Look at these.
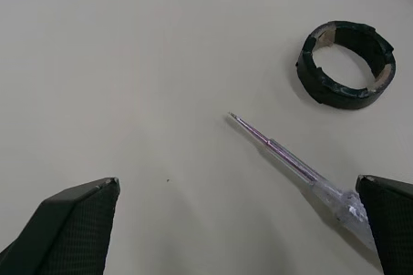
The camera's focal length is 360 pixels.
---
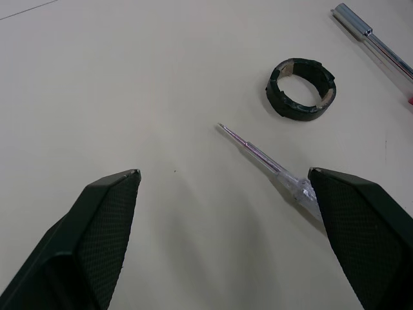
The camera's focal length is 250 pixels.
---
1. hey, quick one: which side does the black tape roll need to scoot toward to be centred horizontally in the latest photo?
left
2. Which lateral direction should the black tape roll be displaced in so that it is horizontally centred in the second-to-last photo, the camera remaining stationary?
left
